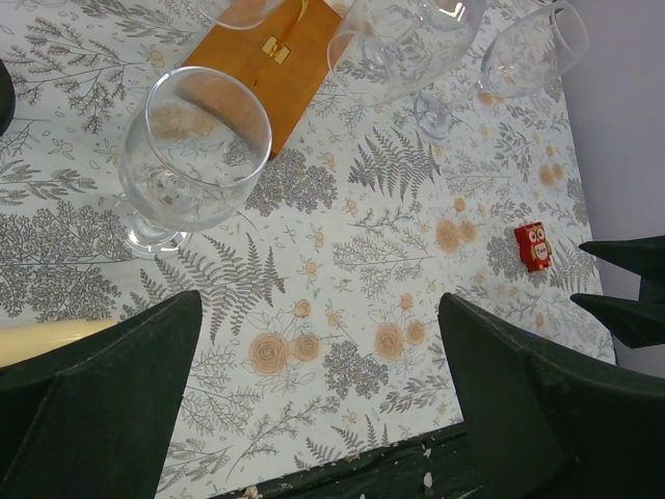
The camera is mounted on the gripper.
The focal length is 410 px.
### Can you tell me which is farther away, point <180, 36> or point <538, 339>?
I'd go with point <180, 36>.

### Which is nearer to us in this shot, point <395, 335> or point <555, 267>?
I'd say point <395, 335>.

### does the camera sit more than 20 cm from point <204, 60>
yes

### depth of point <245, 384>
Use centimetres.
The depth is 37.7 cm.

